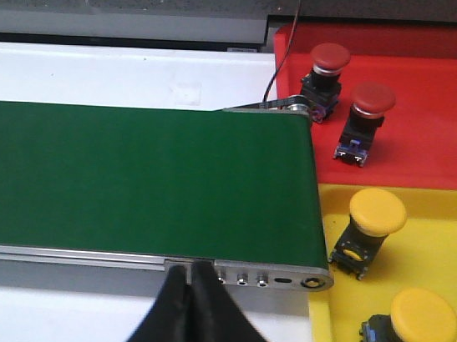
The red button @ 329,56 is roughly 35mm across.
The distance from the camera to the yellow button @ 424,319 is 242mm.
